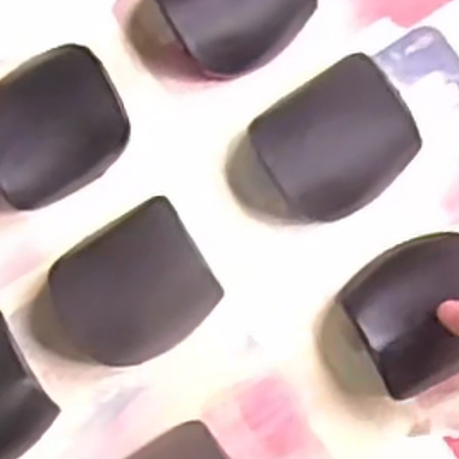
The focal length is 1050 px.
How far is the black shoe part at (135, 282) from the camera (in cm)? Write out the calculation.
Opposite edges: (64, 332), (198, 248)
Physical size: about 9.6 cm
Size in the image = sqrt((198 - 64)^2 + (332 - 248)^2) = 158 px
Distance = focal length * physical size / size in the image = 1050 * 9.6 / 158 = 63.8 cm
